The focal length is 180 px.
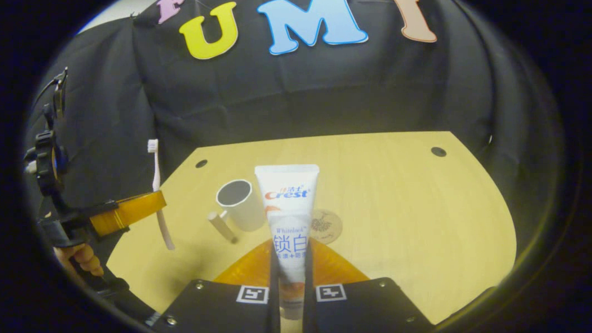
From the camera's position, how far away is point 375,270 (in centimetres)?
23.5

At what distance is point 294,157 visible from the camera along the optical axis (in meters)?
0.592

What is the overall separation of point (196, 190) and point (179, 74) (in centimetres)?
68.7

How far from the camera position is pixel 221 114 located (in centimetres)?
78.1

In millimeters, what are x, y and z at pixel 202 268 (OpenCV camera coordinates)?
(-195, 246, 280)

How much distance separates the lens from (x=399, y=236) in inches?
10.94

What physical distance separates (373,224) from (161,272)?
507 mm

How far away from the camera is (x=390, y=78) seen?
50.5 cm

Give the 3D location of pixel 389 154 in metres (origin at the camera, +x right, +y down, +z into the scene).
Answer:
(0.291, -0.040, 0.498)

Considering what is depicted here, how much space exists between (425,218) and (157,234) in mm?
690

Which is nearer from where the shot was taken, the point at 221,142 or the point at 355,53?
the point at 355,53

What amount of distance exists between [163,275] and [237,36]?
3.097 ft

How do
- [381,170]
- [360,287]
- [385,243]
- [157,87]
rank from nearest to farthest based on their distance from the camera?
[360,287]
[385,243]
[381,170]
[157,87]

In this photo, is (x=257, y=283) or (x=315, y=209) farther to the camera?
(x=315, y=209)

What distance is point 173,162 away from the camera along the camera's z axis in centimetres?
101.7

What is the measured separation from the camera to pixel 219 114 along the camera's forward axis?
2.568 ft

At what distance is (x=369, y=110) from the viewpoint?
616 millimetres

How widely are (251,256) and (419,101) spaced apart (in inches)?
29.04

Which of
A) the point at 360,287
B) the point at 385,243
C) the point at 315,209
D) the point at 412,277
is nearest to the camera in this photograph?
the point at 360,287

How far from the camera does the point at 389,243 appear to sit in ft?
0.898

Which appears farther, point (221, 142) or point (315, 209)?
point (221, 142)

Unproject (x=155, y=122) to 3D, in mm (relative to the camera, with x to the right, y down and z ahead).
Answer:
(-884, -313, 833)

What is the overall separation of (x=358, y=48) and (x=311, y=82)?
0.789 ft
